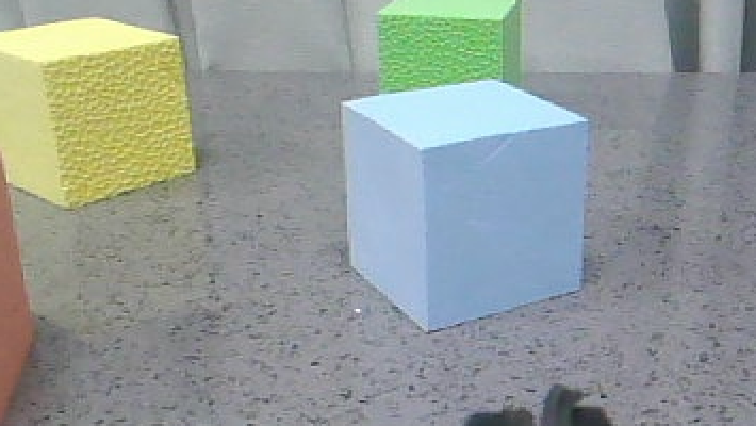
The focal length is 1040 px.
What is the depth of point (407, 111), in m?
0.338
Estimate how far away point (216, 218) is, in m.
0.412
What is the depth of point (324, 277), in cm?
36.3
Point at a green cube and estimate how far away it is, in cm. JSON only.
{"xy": [450, 39], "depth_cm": 48.9}
